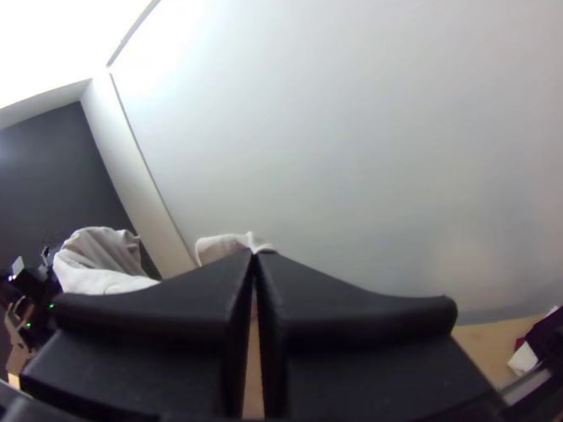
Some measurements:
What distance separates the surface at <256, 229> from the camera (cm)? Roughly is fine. Around 103 cm.
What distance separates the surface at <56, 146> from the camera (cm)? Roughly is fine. Around 132 cm.
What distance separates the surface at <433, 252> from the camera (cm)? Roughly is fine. Around 70 cm.
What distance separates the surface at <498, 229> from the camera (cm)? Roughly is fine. Around 57 cm.
